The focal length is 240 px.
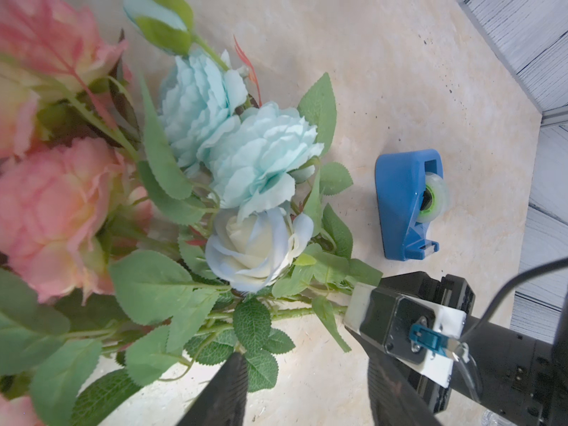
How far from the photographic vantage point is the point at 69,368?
11.5 cm

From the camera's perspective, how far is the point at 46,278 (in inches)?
3.75

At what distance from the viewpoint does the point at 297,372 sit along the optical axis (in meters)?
0.233

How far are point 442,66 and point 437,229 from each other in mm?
213

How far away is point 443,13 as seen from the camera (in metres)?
0.317

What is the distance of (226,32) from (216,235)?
0.148 meters

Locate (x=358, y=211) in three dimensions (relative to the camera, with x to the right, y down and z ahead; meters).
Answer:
(0.083, -0.001, 0.260)

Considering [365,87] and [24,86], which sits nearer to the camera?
[24,86]

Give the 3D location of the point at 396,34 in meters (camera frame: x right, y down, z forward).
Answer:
(0.130, -0.192, 0.272)

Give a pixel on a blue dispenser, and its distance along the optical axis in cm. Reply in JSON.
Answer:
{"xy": [408, 206], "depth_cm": 24.2}

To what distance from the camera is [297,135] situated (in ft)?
0.406

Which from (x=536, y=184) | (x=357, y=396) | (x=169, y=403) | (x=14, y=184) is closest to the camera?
(x=14, y=184)

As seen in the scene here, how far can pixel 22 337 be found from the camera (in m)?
0.102

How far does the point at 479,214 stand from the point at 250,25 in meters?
0.459

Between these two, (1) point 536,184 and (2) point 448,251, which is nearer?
(2) point 448,251

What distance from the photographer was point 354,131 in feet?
0.820

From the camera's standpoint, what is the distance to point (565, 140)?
527 millimetres

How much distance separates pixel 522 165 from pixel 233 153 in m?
0.679
